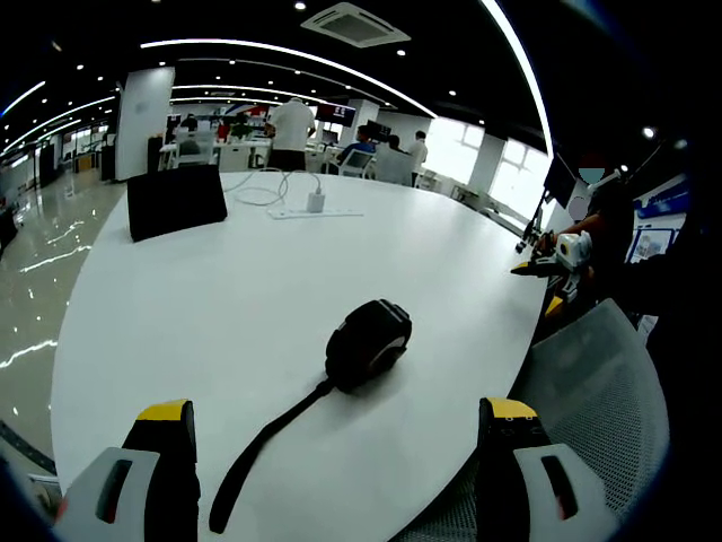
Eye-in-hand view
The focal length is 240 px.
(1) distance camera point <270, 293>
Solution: 32.5 cm
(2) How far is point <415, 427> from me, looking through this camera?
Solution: 21.0 cm
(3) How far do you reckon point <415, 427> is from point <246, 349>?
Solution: 19.9 cm
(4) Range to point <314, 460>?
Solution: 16.4 cm
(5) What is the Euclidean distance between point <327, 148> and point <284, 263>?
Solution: 342.8 cm
